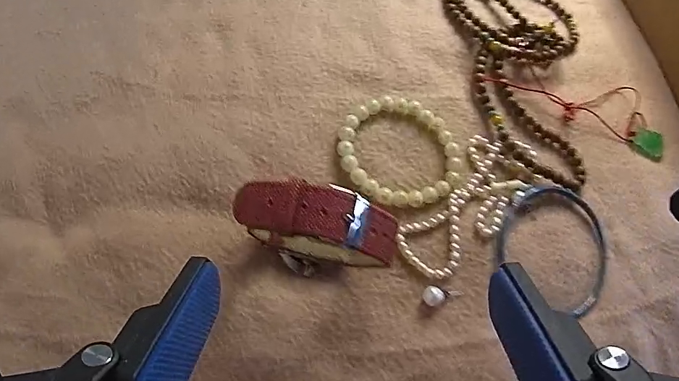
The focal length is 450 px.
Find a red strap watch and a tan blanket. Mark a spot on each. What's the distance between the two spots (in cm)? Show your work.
Red strap watch: pixel (313, 220), depth: about 14.7 cm
Tan blanket: pixel (116, 32), depth: about 22.9 cm
Offset across the image: about 15.5 cm
Depth offset = 22.9 - 14.7 = 8.2 cm
Total distance = sqrt(offset across the image^2 + depth offset^2) = sqrt(15.5^2 + 8.2^2) = 17.5 cm
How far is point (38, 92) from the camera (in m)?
0.204
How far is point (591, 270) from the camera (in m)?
0.205
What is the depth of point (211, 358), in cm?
16.6
